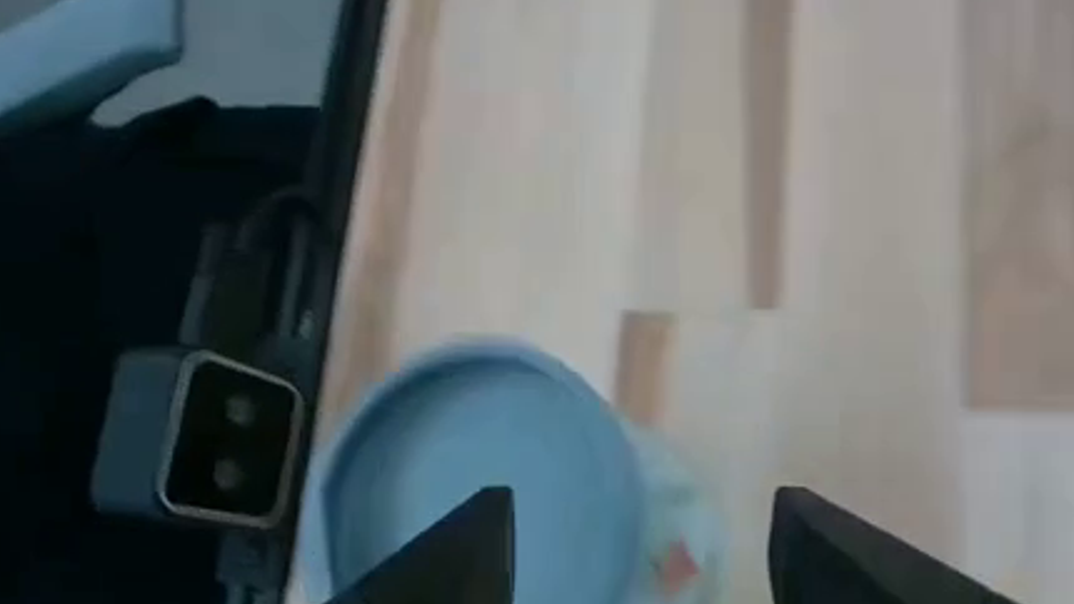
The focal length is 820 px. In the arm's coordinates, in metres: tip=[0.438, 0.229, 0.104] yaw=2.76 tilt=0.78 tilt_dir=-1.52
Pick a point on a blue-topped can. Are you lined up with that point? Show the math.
Blue-topped can: pixel (565, 482)
Where the gripper would land, going straight down: (775, 588)
Error right in the image ≈ -0.021 m
Error up in the image ≈ 0.011 m
Image right, in the arm's axes = (cos(yaw), sin(yaw)) = (cos(2.76), sin(2.76)) = (-0.928, 0.372)
Image up, in the arm's axes = (-sin(yaw), cos(yaw)) = (-0.372, -0.928)
Move = error right · image right + error up · image up = -0.021 · (-0.928, 0.372) + 0.011 · (-0.372, -0.928) = (0.015, -0.018) m
New position = tip + move = (0.438, 0.229) + (0.015, -0.018) = (0.453, 0.211) m
Distance to move = √(0.015² + (-0.018)²) = 0.023 m
Lined up (within 0.02 m)? 0.023 ≥ 0.02, so no
